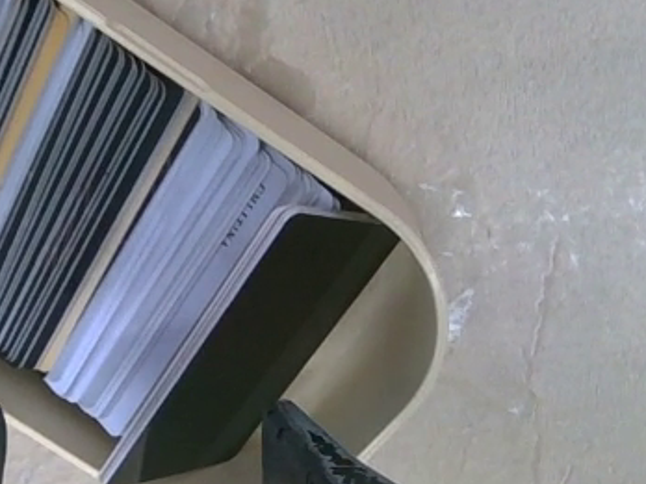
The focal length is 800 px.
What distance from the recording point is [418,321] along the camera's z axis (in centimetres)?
20.1

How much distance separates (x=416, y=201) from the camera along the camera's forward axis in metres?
0.22

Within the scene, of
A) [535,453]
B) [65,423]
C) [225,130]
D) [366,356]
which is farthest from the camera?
[535,453]

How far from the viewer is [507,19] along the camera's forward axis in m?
0.21

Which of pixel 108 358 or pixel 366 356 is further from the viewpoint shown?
pixel 366 356

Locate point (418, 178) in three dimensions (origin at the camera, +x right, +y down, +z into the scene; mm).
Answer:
(24, -16, 219)

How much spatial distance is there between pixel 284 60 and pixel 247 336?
7.2 centimetres

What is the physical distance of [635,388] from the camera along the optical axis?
0.798 feet

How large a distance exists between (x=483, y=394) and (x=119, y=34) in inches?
5.84

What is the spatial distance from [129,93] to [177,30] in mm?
28

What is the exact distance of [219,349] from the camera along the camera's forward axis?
0.18 meters

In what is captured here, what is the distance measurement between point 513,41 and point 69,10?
0.351 ft

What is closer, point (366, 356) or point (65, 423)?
point (65, 423)

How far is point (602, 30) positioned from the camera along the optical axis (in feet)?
0.68

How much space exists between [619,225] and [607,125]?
0.089ft

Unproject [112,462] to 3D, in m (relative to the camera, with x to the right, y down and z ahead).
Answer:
(-0.051, 0.053, 0.185)

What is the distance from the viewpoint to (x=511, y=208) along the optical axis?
0.22 meters

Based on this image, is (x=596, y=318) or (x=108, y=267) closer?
(x=108, y=267)

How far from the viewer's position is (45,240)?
0.602ft

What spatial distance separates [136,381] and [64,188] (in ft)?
0.17

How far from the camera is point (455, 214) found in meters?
0.22

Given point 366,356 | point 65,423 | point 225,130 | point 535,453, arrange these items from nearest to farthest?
1. point 225,130
2. point 65,423
3. point 366,356
4. point 535,453

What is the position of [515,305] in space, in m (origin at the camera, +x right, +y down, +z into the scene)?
(0.051, 0.018, 0.233)
